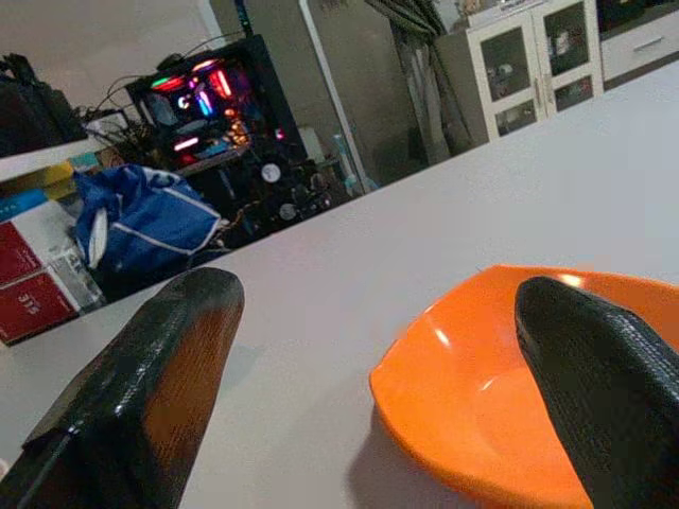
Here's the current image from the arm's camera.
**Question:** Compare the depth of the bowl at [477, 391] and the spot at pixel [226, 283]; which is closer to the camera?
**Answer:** the spot at pixel [226, 283]

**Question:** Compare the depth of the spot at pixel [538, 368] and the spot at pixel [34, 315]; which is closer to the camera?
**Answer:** the spot at pixel [538, 368]

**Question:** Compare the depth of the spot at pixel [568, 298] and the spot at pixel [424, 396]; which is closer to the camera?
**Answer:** the spot at pixel [568, 298]

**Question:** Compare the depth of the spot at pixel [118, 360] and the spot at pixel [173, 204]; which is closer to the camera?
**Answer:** the spot at pixel [118, 360]

